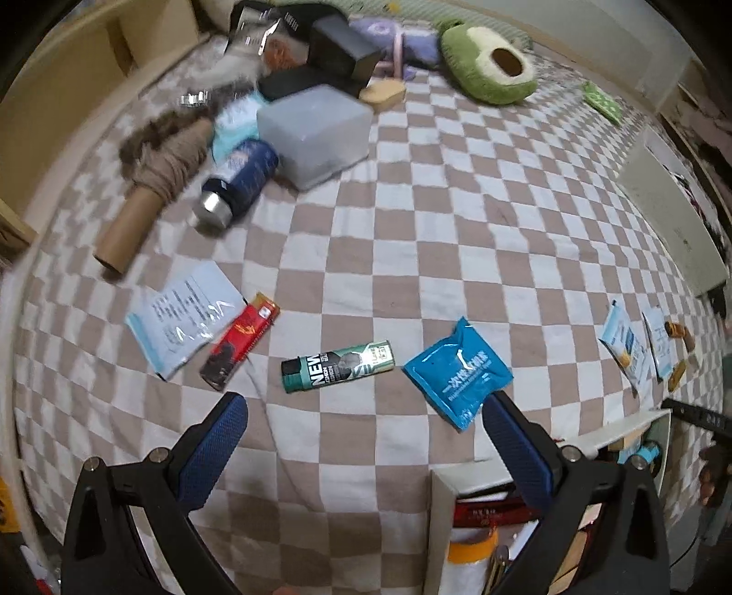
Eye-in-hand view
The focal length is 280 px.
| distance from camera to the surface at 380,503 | 16.8cm. |
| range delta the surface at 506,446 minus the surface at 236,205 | -14.3cm. |
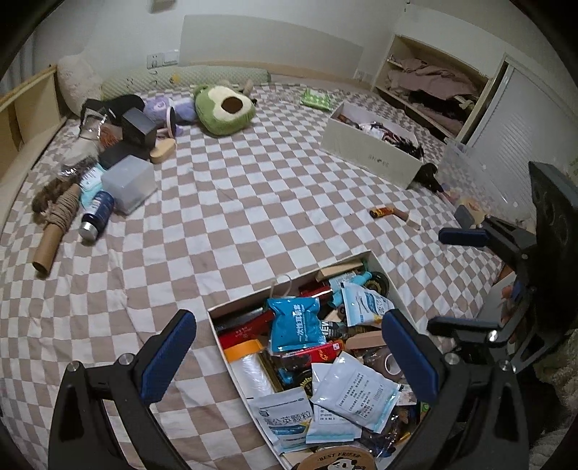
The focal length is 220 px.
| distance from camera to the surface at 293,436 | 18.7cm. |
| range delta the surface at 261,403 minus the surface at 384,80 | -105.4cm. |
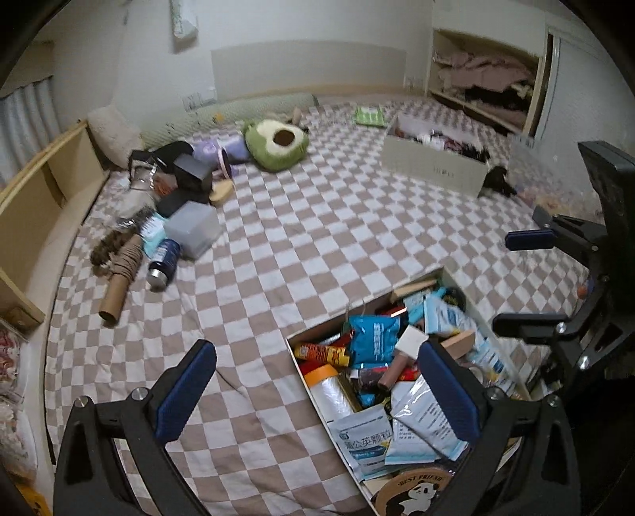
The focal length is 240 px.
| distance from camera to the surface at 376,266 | 42.7cm. |
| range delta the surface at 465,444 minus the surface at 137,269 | -23.7cm. |
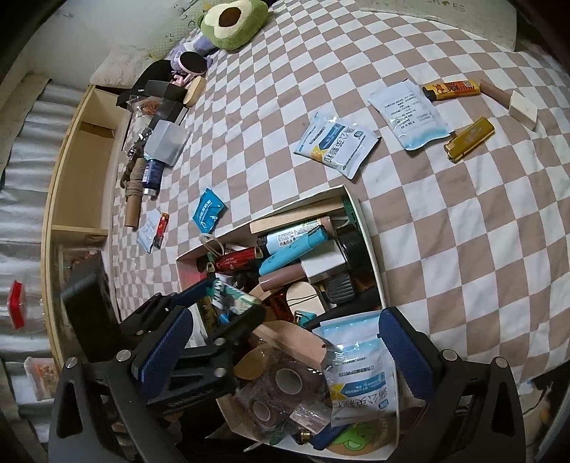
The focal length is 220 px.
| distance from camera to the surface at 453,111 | 16.1cm. |
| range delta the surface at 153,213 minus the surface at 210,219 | 13.0cm. |
